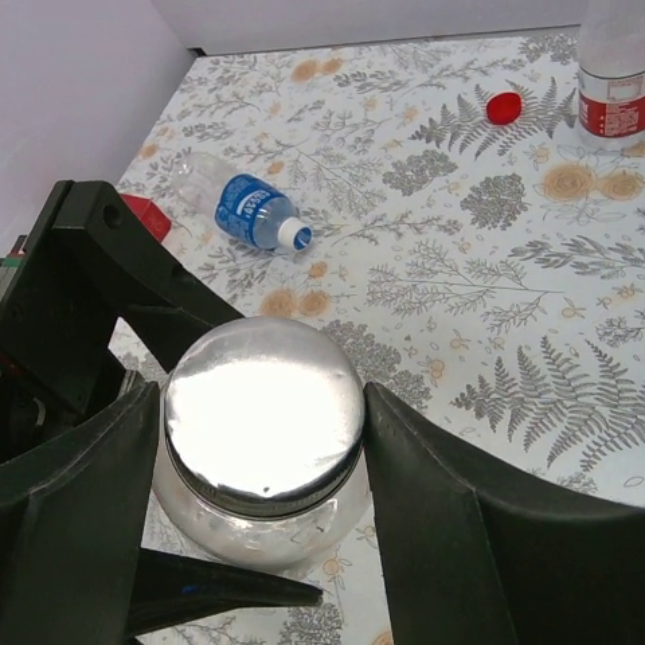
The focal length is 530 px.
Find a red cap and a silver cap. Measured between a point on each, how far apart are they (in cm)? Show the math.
Red cap: pixel (505, 106), depth ≈ 51.2 cm
Silver cap: pixel (264, 399), depth ≈ 13.6 cm
Offset in the image plane ≈ 33.2 cm
Depth offset = 51.2 - 13.6 = 37.6 cm
Total distance = √(offset in the image plane² + depth offset²) = √(33.2² + 37.6²) = 50.2 cm
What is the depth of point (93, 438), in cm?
10.0
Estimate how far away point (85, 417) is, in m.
0.193
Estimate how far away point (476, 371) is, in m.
0.427
